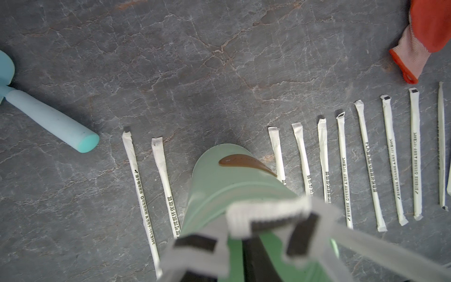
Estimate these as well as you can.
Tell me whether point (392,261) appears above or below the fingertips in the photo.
below
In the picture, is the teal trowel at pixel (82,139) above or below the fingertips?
above
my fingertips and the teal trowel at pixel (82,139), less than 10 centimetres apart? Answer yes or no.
no
